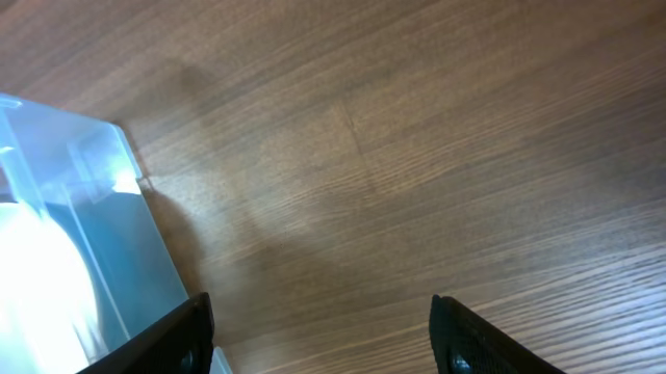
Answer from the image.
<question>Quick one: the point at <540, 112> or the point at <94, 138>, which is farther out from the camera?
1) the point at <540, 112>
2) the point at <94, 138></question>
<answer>2</answer>
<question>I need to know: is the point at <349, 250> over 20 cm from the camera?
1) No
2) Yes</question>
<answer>2</answer>
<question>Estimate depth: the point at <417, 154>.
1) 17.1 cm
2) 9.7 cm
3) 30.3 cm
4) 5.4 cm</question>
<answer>3</answer>
